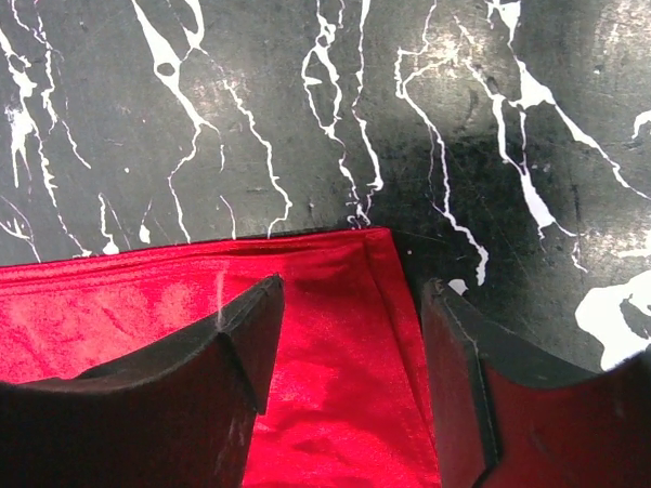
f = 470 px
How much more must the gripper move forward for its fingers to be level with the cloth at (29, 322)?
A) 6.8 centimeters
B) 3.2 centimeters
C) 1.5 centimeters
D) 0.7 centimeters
B
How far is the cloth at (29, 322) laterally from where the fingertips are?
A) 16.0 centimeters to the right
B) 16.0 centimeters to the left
B
